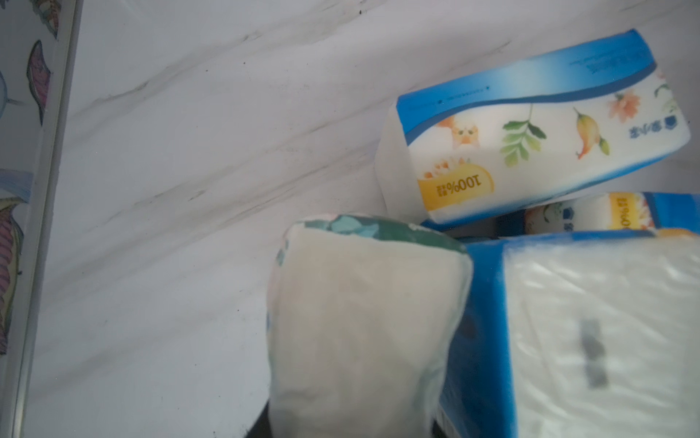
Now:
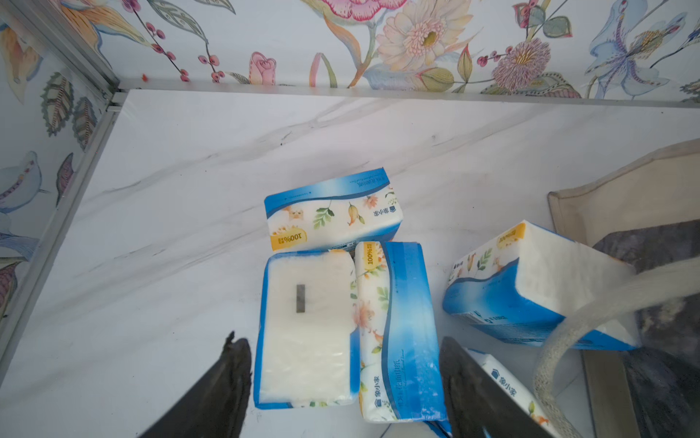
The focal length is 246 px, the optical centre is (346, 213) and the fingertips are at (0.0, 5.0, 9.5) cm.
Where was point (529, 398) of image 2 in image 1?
out of view
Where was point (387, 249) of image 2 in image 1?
[657, 209]
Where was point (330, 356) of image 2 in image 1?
out of view
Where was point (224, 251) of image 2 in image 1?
[291, 194]
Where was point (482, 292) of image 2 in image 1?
out of view
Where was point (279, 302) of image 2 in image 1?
[545, 358]
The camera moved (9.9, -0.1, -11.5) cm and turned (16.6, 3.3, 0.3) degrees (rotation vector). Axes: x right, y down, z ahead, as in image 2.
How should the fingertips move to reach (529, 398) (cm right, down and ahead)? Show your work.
Match in image 1: out of view, so can't triangulate
Depth by eye ≈ 19.3 cm
Right of the camera ≈ 14.4 cm
Down from the camera ≈ 13.6 cm
Offset = (right, down, depth) - fingertips = (14.4, 13.6, 19.3) - (0.0, 5.0, 9.5) = (14.4, 8.6, 9.8) cm
Between the fingers? no
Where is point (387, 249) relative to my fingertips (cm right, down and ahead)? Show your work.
Match in image 1: (657, 209)
Lens distortion: small
With the camera's turn undone = (657, 209) rotated by (-16.6, -3.3, -0.3) degrees = (633, 278)
Shift in x = 633 - 387 = 246 px
Pixels from centre = 633 - 346 = 287 px
Depth = (focal length * move right - pixels from centre * move ahead) / shift = (246 * 9.9 - 287 * (-11.5)) / 246 = (2435.4 - (-3300.5)) / 246 = 5735.9 / 246 = 23.3 cm
Right of the camera ≈ 3.9 cm
Down from the camera ≈ 3.2 cm
Offset = (right, down, depth) - fingertips = (3.9, 3.2, 23.3) - (0.0, 5.0, 9.5) = (3.9, -1.8, 13.8) cm
Between the fingers? no
